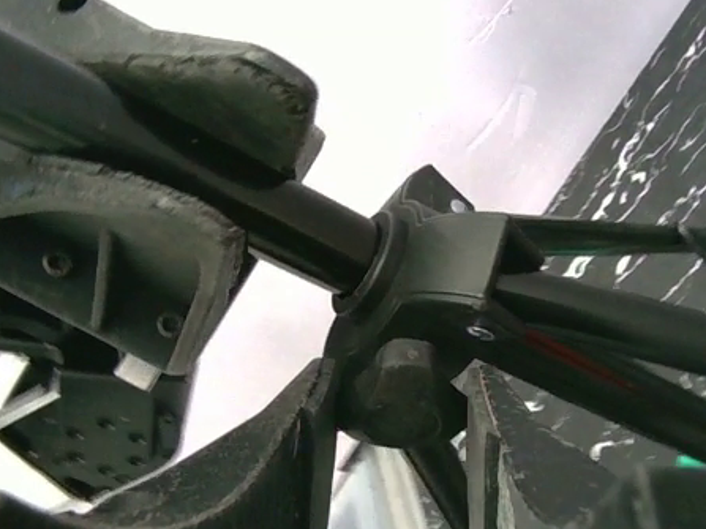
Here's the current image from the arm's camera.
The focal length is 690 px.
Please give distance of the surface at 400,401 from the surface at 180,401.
18.6 centimeters
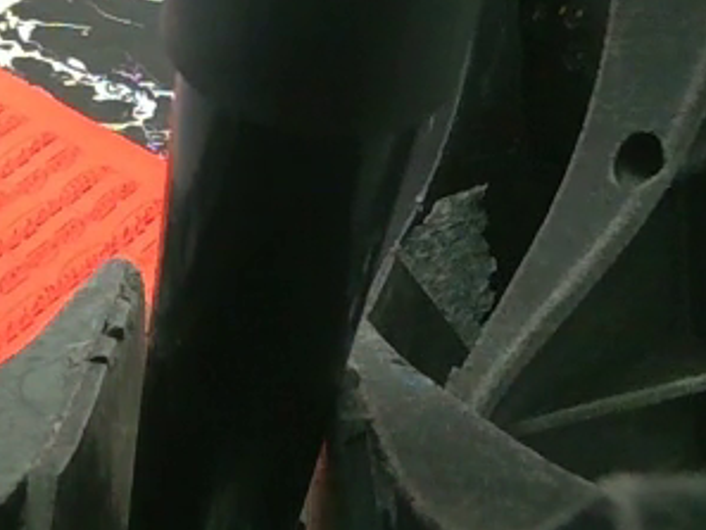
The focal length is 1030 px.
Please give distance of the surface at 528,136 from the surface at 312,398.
11.7 centimeters
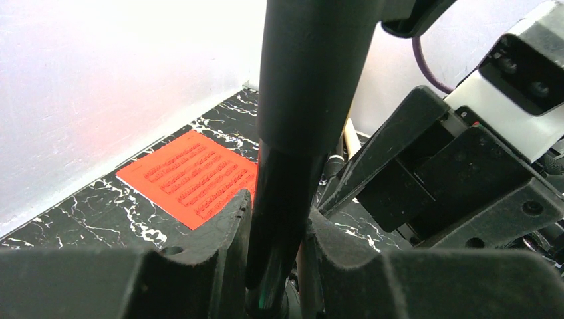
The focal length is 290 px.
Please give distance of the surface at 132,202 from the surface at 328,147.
52.5 centimeters
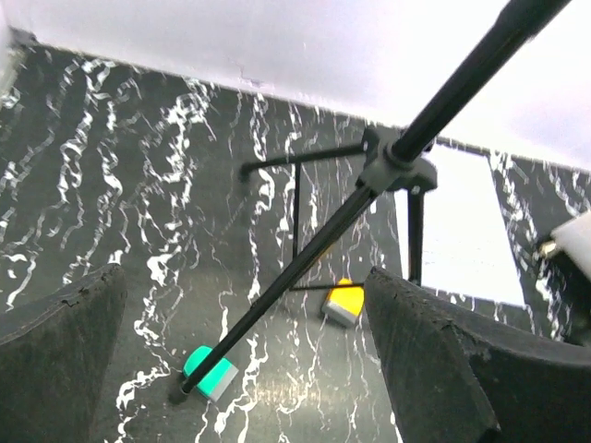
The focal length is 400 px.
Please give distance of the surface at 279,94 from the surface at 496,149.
44.9 centimeters
